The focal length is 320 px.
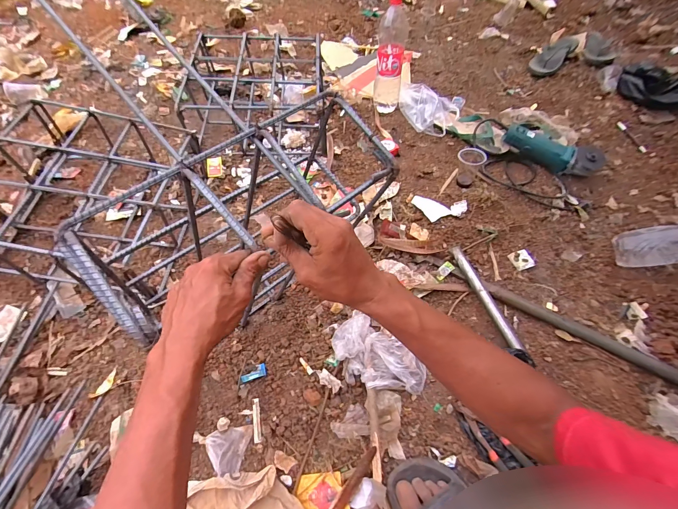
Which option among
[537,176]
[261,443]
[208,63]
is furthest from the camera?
[208,63]

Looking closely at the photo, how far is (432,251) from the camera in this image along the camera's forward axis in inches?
30.89

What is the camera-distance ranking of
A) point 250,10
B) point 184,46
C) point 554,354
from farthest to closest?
point 250,10
point 184,46
point 554,354

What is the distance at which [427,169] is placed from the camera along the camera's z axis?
960 millimetres

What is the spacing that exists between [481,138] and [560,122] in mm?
336

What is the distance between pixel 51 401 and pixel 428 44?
67.13 inches

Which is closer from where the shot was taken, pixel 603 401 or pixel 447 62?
pixel 603 401

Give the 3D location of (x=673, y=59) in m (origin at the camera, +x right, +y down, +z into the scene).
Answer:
(1.323, -0.771, 1.268)

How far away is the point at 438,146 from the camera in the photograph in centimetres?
101.4

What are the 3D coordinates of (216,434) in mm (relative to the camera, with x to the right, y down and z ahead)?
(-219, 322, 572)

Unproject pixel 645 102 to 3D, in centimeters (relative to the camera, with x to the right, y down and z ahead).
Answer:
(107.6, -53.1, 112.4)

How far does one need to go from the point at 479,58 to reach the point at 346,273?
1.437 meters

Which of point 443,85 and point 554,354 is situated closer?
point 554,354

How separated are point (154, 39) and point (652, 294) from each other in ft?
6.064

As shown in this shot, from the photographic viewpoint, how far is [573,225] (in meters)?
0.862

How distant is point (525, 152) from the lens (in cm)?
94.9

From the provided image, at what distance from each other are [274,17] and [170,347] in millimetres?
1586

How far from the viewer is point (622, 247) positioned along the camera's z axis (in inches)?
30.62

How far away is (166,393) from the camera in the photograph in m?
0.257

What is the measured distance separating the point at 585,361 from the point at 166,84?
1449mm

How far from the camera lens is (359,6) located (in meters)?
1.557

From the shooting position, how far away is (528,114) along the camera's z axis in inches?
40.28
